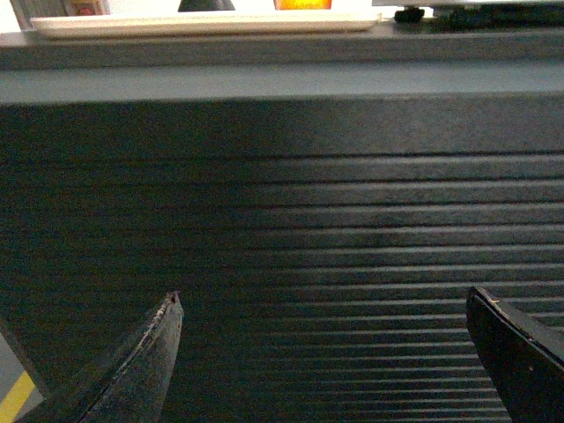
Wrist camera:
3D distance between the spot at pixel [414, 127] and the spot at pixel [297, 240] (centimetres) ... 13.8
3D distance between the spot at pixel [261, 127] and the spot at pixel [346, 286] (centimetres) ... 17.8
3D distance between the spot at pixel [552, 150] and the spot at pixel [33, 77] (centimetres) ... 41.1
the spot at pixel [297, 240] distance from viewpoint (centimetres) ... 32.7
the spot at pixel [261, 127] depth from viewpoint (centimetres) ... 27.4
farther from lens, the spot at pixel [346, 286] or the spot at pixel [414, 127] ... spot at pixel [346, 286]
